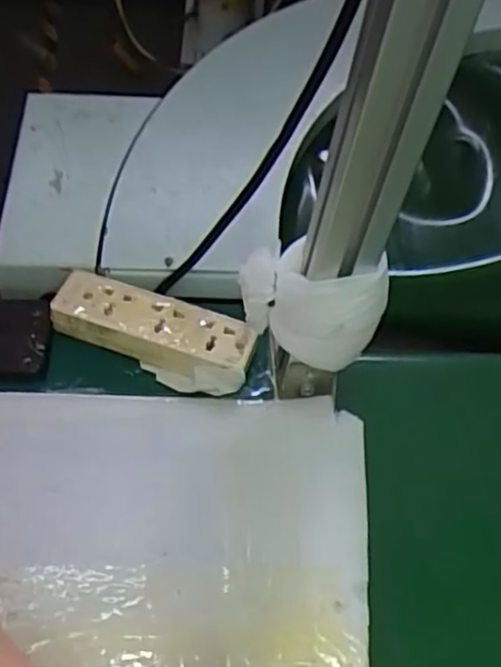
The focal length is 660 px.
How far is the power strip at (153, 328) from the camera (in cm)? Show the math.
Opposite edges: (55, 294), (249, 358)
Physical span ≈ 17.2 cm
Span in pixels = √((249 - 55)² + (358 - 294)²) = 204 px
Depth = focal length × physical span / span in pixels = 660 × 17.2 / 204 = 55.6 cm
